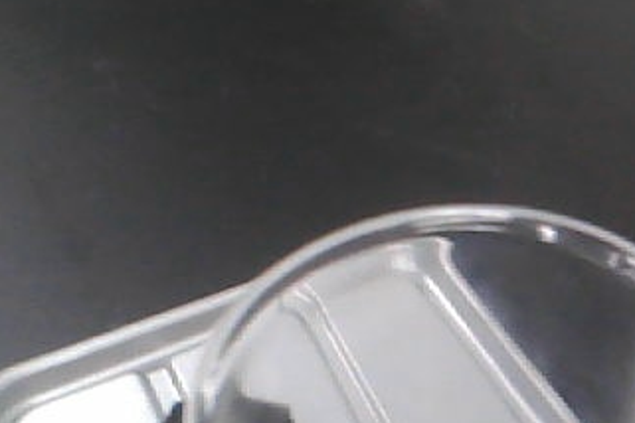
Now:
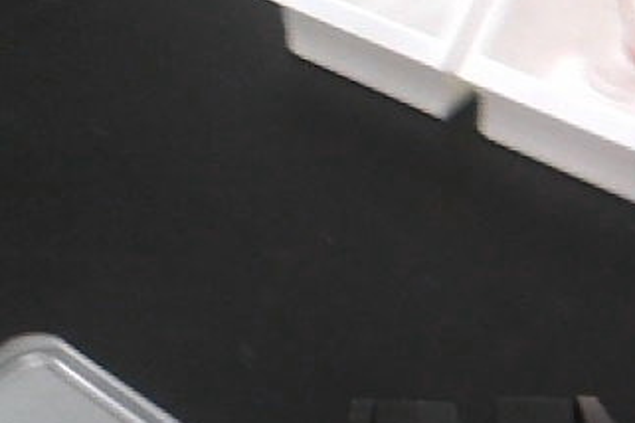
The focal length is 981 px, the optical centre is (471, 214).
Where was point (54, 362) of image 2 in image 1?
[424, 279]
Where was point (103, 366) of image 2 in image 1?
[486, 298]
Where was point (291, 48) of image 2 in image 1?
out of view
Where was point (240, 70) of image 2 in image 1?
out of view
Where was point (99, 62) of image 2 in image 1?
out of view
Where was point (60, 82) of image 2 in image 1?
out of view
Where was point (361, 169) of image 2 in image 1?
out of view
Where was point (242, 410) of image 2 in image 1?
out of view
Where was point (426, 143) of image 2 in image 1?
out of view
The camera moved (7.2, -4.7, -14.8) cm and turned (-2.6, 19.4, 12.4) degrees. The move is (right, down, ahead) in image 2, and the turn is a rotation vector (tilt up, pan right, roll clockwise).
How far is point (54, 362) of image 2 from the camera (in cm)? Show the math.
Match in image 1: (424, 279)
Lens distortion: small
With the camera's turn undone = (424, 279) rotated by (2.6, -19.4, -12.4) degrees = (87, 285)
Disparity in y = 285 - 362 = -77 px
Pixels from centre = 285 - 214 = 71 px
Depth = (focal length * move down - pixels from centre * move ahead) / disparity = (981 * (-4.7) - 71 * (-14.8)) / (-77) = (-4610.7 - (-1050.8)) / (-77) = -3559.9 / (-77) = 46.2 cm
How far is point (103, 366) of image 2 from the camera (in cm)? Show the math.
Match in image 1: (486, 298)
Lens distortion: small
With the camera's turn undone = (486, 298) rotated by (2.6, -19.4, -12.4) degrees = (160, 288)
Disparity in y = 288 - 366 = -78 px
Pixels from centre = 288 - 214 = 74 px
Depth = (focal length * move down - pixels from centre * move ahead) / disparity = (981 * (-4.7) - 74 * (-14.8)) / (-78) = (-4610.7 - (-1095.2)) / (-78) = -3515.5 / (-78) = 45.1 cm
